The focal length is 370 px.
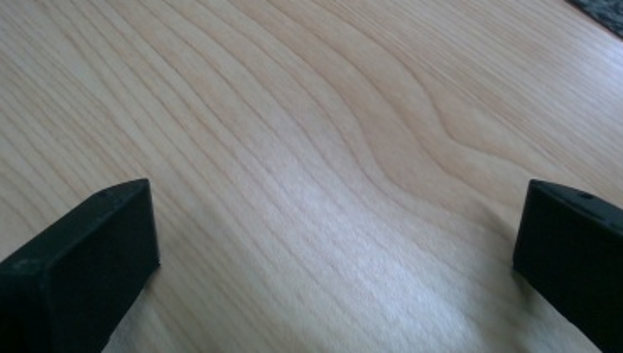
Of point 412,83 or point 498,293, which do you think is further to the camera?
point 412,83

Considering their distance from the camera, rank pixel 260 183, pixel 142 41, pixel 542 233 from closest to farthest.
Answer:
1. pixel 542 233
2. pixel 260 183
3. pixel 142 41

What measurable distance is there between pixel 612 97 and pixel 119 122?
160 mm

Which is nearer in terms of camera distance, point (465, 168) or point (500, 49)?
point (465, 168)

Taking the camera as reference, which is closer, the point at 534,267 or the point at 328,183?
the point at 534,267

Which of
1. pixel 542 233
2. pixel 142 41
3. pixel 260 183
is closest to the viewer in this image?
pixel 542 233

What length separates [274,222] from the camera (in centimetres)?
10.1

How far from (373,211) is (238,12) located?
0.09 meters

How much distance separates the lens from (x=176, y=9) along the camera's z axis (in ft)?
0.45

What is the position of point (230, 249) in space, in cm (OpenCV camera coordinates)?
(-2.2, 1.9, 9.8)

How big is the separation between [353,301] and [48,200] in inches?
3.55

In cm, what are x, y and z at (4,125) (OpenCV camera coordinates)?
(-9.8, -1.6, 11.3)

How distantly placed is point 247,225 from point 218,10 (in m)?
0.09

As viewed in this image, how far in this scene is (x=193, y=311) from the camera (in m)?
0.09

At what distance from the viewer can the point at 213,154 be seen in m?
0.11

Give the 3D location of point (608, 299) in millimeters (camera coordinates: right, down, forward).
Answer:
(52, 22, 65)

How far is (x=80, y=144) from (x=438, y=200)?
10.9cm

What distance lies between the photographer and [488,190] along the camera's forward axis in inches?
4.20

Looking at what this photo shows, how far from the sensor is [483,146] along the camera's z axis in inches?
4.45

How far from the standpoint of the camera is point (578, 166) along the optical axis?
0.11m

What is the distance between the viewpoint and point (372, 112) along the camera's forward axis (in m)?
0.12

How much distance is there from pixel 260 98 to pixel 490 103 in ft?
0.24

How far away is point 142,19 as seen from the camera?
133mm
